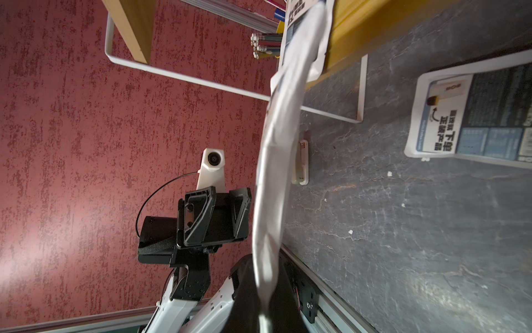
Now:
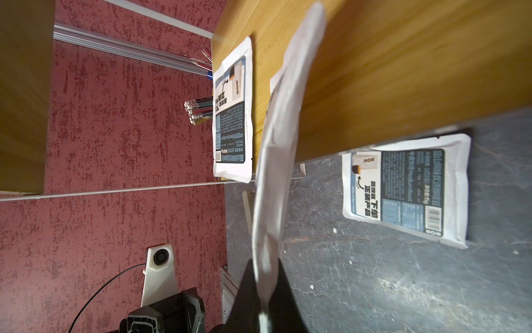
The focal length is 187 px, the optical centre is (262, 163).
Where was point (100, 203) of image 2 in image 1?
[165, 137]
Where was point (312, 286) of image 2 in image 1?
[351, 231]
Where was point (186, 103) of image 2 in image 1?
[253, 35]
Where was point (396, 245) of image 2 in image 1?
[469, 183]
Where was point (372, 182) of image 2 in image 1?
[453, 111]
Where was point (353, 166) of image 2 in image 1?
[429, 98]
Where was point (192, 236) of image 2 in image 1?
[234, 184]
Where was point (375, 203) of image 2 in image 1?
[451, 135]
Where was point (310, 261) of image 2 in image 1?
[353, 207]
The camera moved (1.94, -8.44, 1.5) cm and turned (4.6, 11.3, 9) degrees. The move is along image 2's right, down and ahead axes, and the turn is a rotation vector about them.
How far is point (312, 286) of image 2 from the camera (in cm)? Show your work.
Match in image 1: (351, 231)
Lens distortion: small, but non-square pixels can throw off triangulation
Depth ~ 32.8 cm
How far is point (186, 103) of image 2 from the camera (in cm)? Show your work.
Match in image 1: (253, 35)
Lens distortion: small, but non-square pixels can throw off triangulation
Depth ~ 34.1 cm
